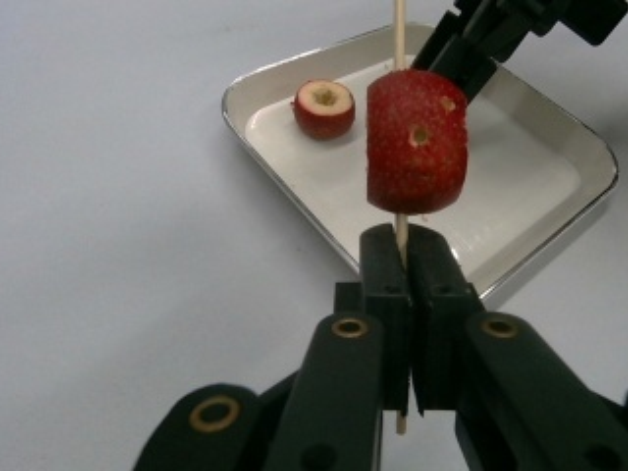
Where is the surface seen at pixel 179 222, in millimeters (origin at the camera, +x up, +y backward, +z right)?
(5, -181, -55)

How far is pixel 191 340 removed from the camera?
15.3cm

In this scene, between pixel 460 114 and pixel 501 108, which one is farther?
pixel 501 108

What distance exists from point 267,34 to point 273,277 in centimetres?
17.0

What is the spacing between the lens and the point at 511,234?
183 millimetres

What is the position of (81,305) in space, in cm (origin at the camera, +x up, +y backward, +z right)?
(-2.5, -15.9, -8.2)

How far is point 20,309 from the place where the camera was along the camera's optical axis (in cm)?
15.7

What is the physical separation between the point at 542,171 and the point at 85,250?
211 millimetres

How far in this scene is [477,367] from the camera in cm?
6.2

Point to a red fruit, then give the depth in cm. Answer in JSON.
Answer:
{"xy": [418, 144], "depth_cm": 8.1}

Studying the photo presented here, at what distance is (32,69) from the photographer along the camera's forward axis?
9.15 inches

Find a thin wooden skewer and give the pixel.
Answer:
[399, 30]

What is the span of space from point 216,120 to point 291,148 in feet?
0.139

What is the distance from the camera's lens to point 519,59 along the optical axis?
0.269 m

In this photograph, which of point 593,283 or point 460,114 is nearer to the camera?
point 460,114

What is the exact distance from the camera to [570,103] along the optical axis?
24.6 centimetres

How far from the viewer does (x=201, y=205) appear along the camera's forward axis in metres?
0.187

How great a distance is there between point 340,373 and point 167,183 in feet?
0.507

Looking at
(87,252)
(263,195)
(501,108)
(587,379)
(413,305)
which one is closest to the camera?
(413,305)
